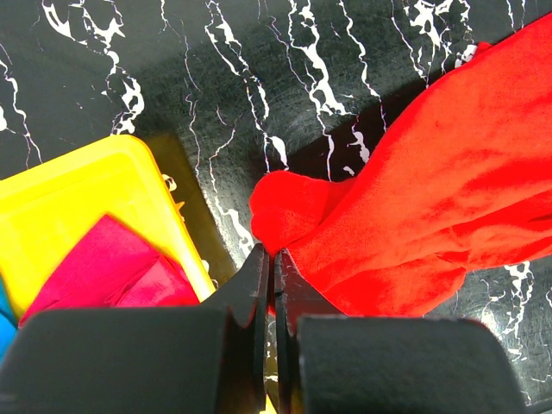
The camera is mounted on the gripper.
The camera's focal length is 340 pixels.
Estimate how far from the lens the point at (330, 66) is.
I'd say 27.7 cm.

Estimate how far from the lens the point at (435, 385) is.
I'd say 3.0 cm.

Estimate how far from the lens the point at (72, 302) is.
I'd say 28.8 cm.

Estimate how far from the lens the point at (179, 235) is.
I'd say 23.2 cm.

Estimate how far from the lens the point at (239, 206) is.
I'd say 29.5 cm.

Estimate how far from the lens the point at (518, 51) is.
I'd say 27.6 cm.

